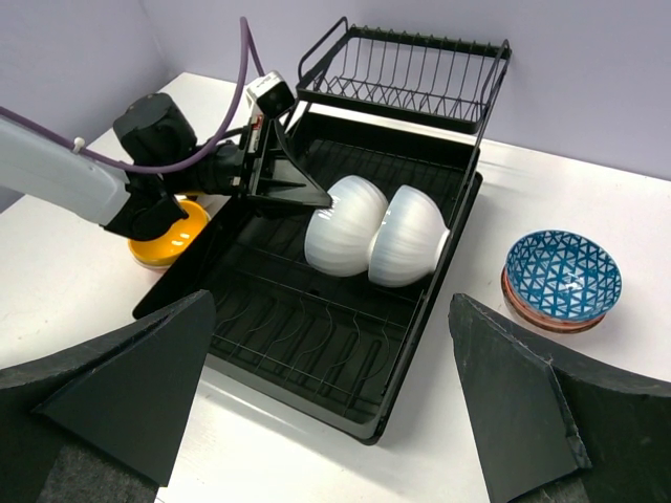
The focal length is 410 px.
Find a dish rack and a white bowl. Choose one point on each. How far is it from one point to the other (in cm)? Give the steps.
Dish rack: pixel (322, 343), depth ≈ 49.0 cm
White bowl: pixel (341, 231), depth ≈ 44.8 cm
Difference in the image plane ≈ 13.3 cm
Depth difference = 49.0 - 44.8 = 4.2 cm
Distance = √(difference in the image plane² + depth difference²) = √(13.3² + 4.2²) = 13.9 cm
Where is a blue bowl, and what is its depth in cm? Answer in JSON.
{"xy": [562, 275], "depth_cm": 49.8}
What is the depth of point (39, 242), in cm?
67.5
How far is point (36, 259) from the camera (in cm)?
65.2
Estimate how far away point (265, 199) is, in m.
0.435
